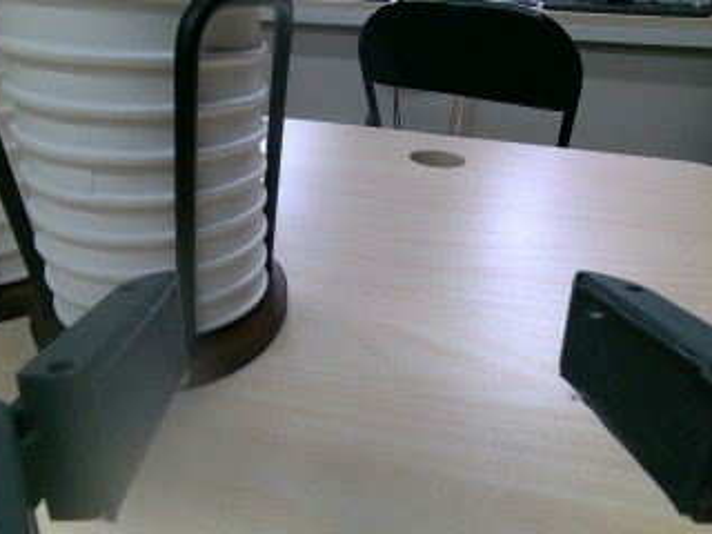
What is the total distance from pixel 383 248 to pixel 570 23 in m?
1.370

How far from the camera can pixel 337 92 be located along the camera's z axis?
5.150 ft

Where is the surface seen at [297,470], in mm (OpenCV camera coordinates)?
(-19, 64, 152)

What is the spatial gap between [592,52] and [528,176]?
121.4 centimetres

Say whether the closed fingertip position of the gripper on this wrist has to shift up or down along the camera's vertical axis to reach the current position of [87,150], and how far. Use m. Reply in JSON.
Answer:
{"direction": "up", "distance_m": 0.041}

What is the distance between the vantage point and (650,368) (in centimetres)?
7.0

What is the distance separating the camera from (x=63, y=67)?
12.8cm

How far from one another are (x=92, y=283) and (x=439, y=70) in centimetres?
93.0

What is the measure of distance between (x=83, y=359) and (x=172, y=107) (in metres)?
0.095

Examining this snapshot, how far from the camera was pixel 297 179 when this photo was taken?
37.5 centimetres

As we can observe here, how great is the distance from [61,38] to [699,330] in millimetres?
156

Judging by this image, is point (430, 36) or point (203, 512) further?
point (430, 36)

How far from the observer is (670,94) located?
1386 mm

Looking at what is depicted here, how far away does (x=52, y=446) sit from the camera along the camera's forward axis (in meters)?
0.063

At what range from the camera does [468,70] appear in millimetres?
934

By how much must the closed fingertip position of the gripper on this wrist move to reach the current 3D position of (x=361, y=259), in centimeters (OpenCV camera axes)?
(0.0, -1.1, 16.0)

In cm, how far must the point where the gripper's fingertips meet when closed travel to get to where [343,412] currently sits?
7.8

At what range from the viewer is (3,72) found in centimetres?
17.8

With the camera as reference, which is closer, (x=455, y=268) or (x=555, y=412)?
(x=555, y=412)

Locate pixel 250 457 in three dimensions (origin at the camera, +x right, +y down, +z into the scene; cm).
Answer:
(-3.4, 6.2, 15.5)

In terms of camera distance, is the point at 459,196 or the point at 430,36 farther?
the point at 430,36

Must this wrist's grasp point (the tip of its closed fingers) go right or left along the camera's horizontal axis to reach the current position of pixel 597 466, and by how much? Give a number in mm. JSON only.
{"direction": "right", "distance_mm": 76}

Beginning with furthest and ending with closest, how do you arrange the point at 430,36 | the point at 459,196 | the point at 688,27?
1. the point at 688,27
2. the point at 430,36
3. the point at 459,196

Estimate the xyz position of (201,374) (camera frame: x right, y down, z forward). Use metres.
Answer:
(-0.058, 0.040, 0.177)

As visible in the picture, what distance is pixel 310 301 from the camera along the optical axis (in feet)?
0.767

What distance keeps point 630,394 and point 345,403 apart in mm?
118

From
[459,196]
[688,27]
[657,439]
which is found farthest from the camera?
[688,27]
